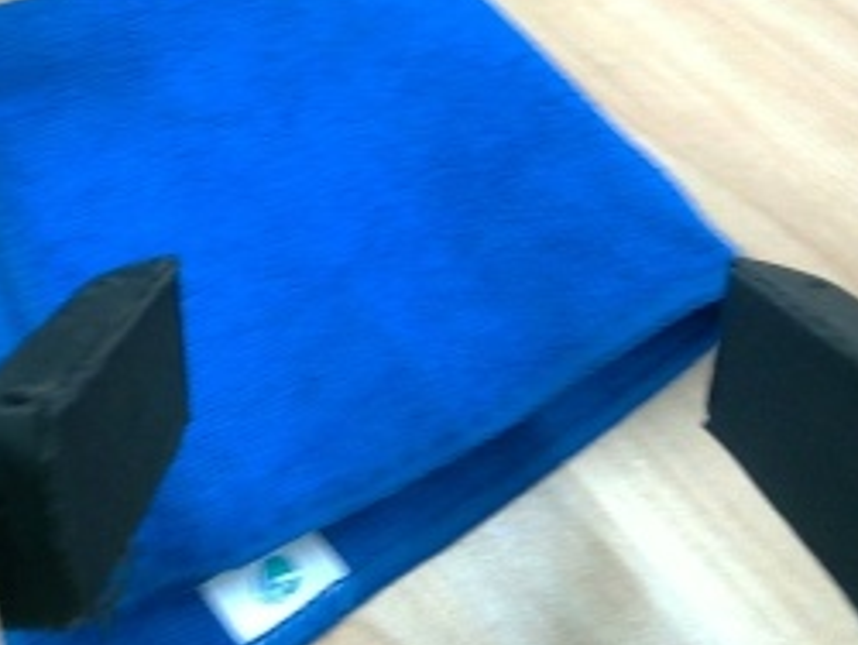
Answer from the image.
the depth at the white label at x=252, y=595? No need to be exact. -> 0.13 metres.
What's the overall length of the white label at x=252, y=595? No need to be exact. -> 0.02 metres.
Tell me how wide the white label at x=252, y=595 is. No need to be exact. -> 0.01 metres.
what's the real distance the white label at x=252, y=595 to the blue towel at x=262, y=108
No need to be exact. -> 0.11 metres.
